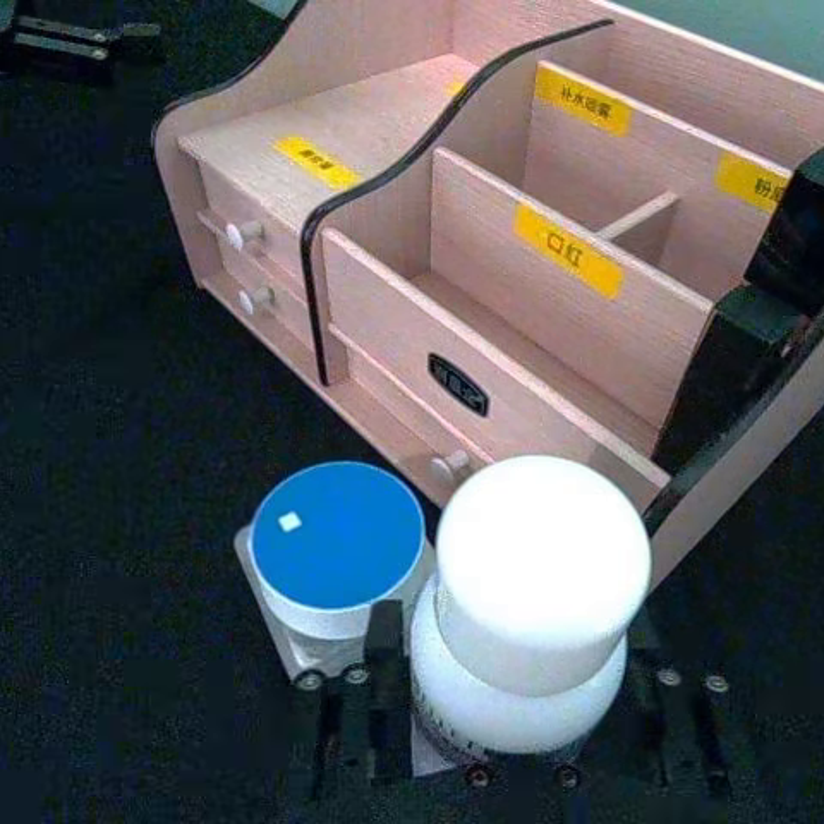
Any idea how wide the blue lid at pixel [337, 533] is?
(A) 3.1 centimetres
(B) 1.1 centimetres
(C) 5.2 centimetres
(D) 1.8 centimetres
C
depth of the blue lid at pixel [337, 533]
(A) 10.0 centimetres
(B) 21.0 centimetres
B
